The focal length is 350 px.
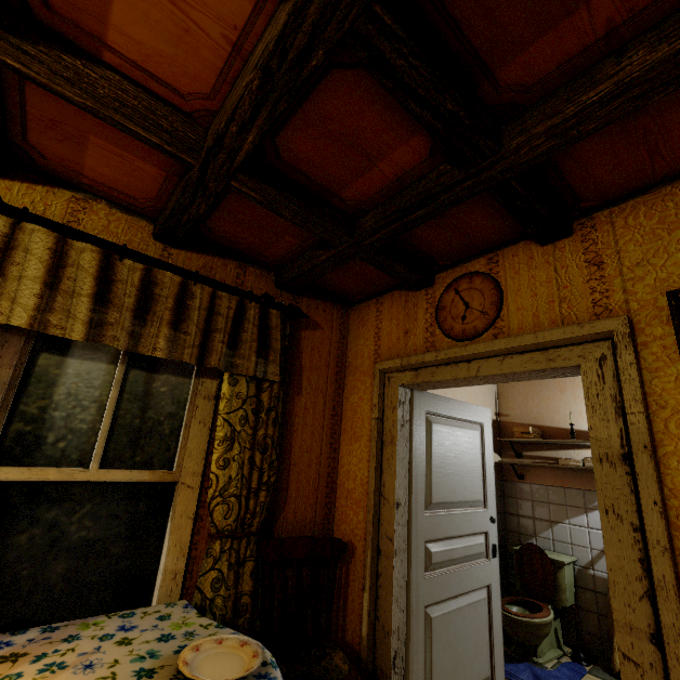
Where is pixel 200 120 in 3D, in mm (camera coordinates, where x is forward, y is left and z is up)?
(1459, 582, 918)

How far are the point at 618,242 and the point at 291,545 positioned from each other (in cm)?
242

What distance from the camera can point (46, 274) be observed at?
62.6 inches

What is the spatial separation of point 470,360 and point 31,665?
226 centimetres

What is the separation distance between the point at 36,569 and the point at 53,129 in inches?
78.6

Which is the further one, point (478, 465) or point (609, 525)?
point (478, 465)

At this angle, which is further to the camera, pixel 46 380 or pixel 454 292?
pixel 454 292

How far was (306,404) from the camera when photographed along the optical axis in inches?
104

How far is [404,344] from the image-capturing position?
250 cm

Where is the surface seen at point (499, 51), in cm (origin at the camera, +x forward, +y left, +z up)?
(113, -52, 93)

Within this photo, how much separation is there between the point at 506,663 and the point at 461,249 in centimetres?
355

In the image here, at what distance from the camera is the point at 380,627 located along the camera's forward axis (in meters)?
2.06

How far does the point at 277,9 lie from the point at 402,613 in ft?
9.51

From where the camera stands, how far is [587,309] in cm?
166

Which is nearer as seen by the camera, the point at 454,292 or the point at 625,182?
the point at 625,182

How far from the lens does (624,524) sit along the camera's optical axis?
1358mm

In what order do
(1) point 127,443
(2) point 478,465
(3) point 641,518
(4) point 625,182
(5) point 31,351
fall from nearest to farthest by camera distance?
1. (3) point 641,518
2. (4) point 625,182
3. (5) point 31,351
4. (1) point 127,443
5. (2) point 478,465

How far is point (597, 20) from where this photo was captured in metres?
1.03

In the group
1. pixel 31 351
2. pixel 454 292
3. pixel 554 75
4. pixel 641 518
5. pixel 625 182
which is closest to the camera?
pixel 554 75

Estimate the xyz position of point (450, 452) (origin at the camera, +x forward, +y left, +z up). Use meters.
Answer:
(2.63, -0.85, -0.86)

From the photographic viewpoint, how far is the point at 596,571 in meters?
3.39

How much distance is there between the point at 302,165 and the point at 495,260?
4.15ft

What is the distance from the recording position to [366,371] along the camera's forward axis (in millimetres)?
2738
